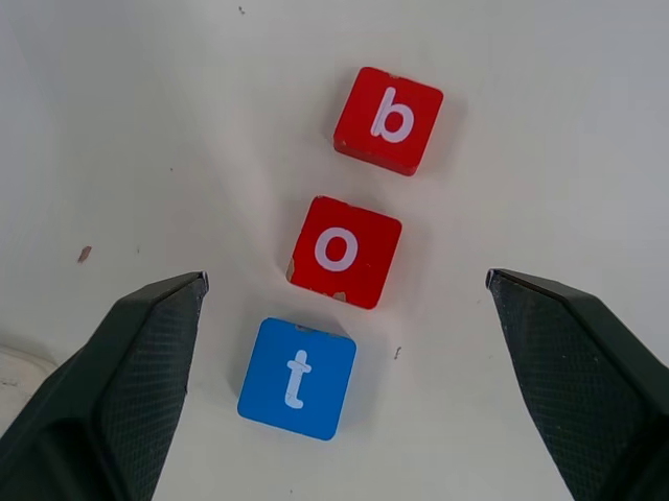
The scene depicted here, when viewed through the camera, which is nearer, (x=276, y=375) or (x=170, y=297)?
(x=170, y=297)

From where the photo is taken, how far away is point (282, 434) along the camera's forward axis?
144 millimetres

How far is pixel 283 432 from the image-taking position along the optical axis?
144 millimetres

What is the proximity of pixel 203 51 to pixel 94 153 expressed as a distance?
6.1 cm

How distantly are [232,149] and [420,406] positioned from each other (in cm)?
12.0

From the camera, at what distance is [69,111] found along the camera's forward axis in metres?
0.167

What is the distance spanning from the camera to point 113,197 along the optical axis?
160mm

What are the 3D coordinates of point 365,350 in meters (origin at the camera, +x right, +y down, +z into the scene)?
(0.013, 0.036, 0.148)

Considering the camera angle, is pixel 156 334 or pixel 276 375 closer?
pixel 156 334

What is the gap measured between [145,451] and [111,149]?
133 millimetres

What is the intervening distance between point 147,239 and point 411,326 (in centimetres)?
10.3

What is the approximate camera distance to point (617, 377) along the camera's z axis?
0.201 feet

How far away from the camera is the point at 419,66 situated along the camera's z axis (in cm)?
16.5

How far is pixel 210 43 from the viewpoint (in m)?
0.170

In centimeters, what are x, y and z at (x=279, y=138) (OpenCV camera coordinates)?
(-2.0, -4.5, 16.4)

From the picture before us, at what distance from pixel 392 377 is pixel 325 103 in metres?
0.108

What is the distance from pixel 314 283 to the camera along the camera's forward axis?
0.439 ft

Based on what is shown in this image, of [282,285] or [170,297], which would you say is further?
[282,285]

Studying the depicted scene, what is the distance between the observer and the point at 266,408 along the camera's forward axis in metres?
0.131

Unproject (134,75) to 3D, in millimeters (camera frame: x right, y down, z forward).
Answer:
(-80, -72, 169)

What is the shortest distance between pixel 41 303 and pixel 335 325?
0.110 meters
